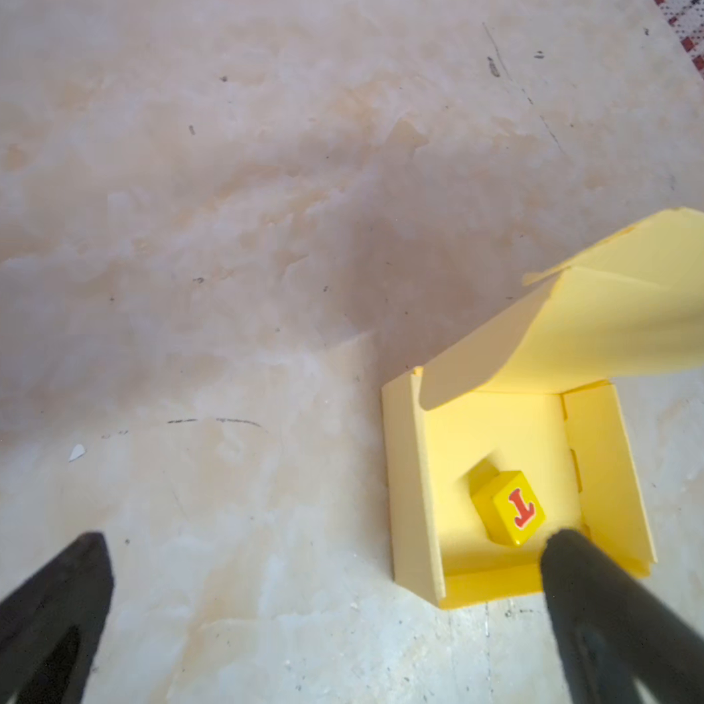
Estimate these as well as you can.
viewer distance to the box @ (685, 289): 0.171 meters
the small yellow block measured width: 0.034 meters
